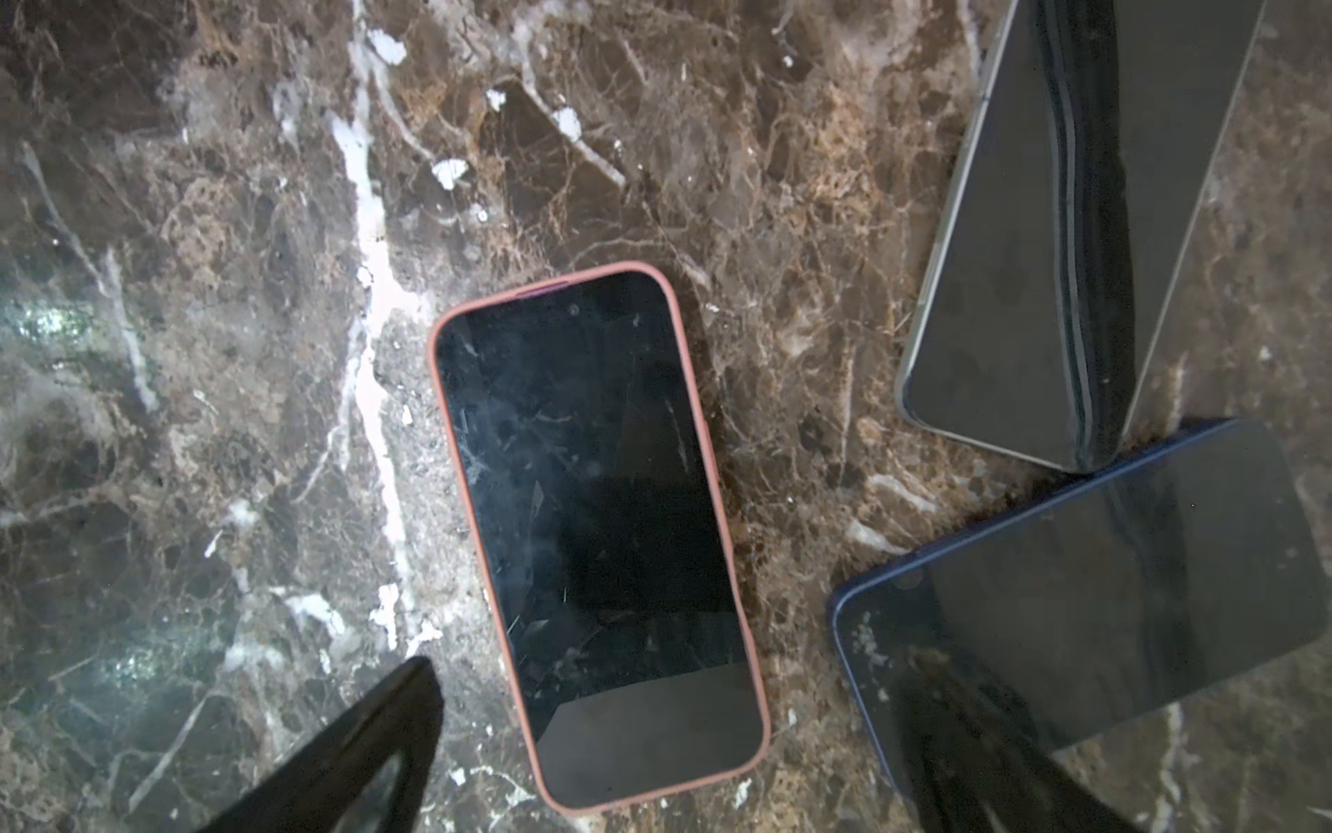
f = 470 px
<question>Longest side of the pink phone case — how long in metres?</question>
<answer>0.15</answer>
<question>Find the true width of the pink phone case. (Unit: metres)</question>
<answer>0.07</answer>
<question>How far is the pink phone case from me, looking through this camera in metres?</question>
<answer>0.14</answer>
